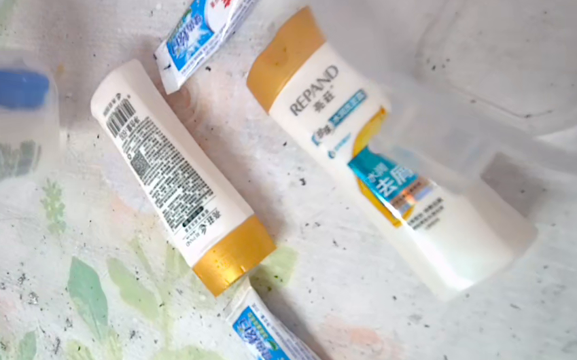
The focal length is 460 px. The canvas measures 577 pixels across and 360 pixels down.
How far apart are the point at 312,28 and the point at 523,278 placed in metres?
0.122

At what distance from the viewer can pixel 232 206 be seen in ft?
0.720

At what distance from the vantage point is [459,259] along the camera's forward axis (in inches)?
7.29

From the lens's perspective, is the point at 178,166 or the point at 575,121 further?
the point at 178,166

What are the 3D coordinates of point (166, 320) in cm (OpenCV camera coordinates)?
(-7.2, 7.8, 25.7)

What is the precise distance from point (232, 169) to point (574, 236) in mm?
137

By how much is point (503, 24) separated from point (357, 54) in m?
0.051

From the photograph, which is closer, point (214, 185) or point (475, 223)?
point (475, 223)

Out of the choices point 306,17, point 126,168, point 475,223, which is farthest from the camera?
point 126,168

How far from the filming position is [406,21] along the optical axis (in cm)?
21.2

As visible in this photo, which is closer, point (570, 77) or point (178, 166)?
point (570, 77)

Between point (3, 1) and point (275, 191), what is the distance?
229 millimetres

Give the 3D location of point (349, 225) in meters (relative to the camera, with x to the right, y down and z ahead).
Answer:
(0.024, 0.020, 0.224)

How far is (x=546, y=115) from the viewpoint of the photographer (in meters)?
0.201

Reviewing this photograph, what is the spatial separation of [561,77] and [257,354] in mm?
158

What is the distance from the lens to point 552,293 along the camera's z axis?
8.00 inches

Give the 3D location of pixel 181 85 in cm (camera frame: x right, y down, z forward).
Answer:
(-5.8, -4.6, 23.9)

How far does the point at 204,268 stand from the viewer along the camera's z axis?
0.222 m

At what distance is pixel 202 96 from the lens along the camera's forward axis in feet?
0.797

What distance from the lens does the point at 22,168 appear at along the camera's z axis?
0.755 feet

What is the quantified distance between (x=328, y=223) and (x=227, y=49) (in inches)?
3.76

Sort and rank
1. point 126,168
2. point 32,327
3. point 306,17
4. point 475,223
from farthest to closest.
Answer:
point 32,327
point 126,168
point 306,17
point 475,223

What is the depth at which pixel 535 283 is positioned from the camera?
20.5cm
